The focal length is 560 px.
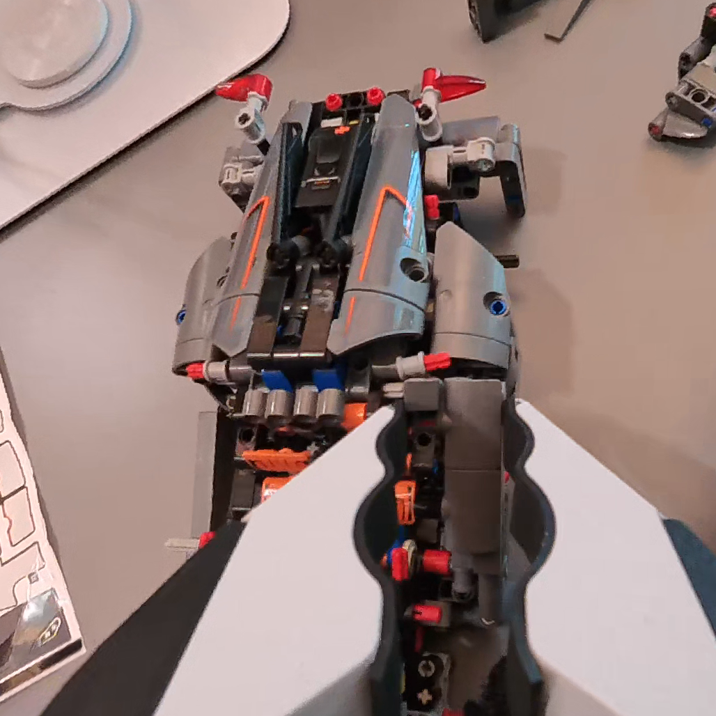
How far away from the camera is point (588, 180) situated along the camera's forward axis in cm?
23.3

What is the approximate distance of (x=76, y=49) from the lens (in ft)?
1.160

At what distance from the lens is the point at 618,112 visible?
241 mm

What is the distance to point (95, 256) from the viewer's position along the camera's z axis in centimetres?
31.0

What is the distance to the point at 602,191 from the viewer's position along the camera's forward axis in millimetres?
228

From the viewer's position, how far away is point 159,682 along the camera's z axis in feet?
0.219

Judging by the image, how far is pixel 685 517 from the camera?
0.167 meters

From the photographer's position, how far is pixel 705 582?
69mm
